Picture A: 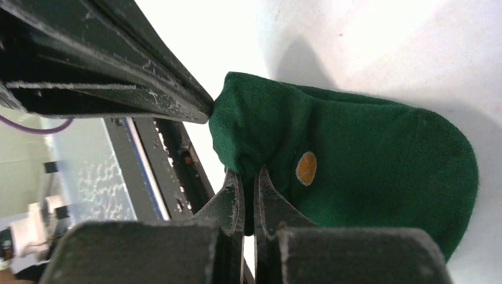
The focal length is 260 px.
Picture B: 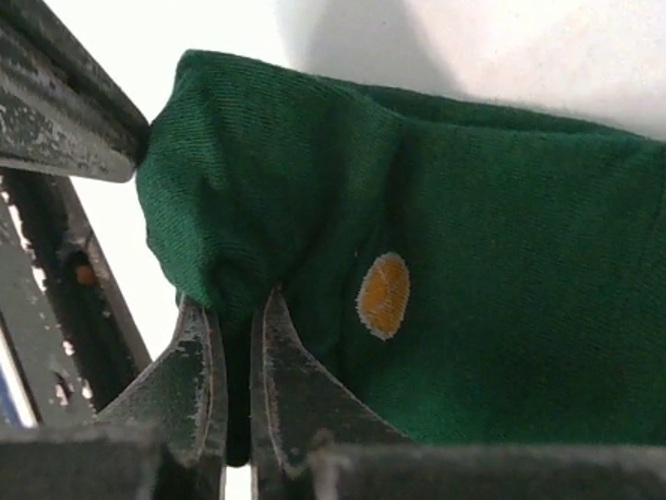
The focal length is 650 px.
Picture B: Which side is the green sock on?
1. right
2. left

1

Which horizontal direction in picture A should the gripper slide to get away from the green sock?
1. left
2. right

1

